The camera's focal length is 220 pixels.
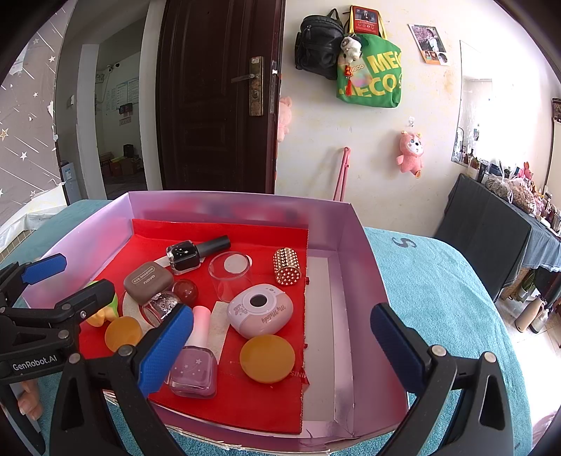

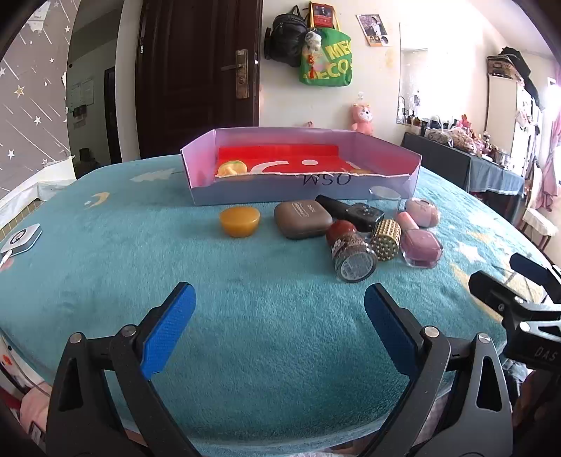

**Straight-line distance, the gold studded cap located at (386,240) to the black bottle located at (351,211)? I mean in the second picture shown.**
53 millimetres

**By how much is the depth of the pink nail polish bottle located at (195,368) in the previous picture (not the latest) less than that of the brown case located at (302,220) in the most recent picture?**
70 millimetres

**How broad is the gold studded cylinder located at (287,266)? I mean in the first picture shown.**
25 millimetres

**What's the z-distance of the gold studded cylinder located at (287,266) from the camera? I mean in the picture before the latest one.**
202 millimetres

